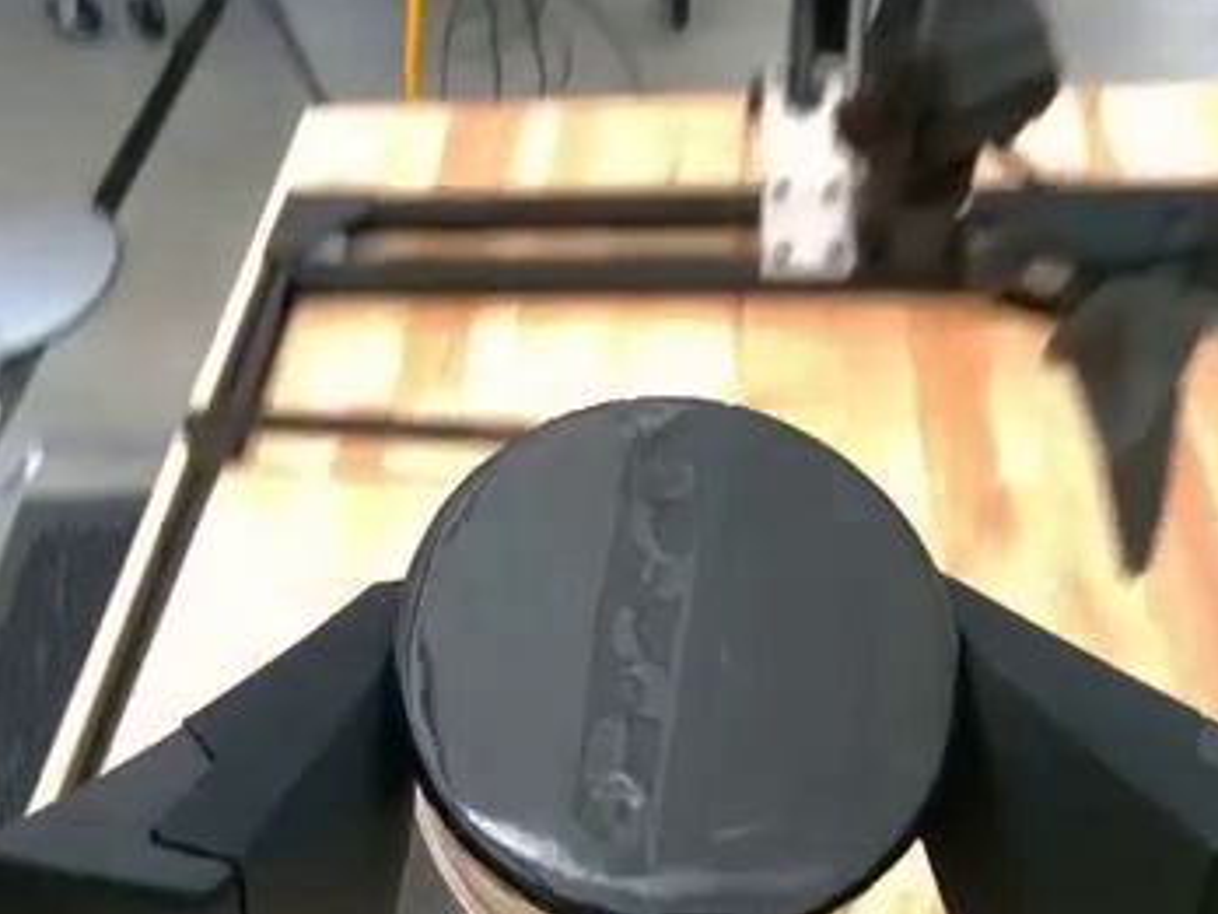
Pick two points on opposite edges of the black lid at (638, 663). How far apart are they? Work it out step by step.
Physical size ≈ 4.2 cm
Opposite edges: (406, 609), (945, 734)
Apparent size = sqrt((945 - 406)^2 + (734 - 609)^2) = 553 px
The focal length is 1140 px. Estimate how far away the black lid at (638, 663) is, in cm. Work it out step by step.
Depth = focal length * physical size / apparent size = 1140 * 4.2 / 553 = 8.7 cm
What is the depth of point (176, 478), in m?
0.62
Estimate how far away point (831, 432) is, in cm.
58.9
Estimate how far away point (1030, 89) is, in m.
0.53
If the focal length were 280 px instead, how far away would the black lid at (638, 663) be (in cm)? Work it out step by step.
Depth = focal length * physical size / apparent size = 280 * 4.2 / 553 = 2.1 cm
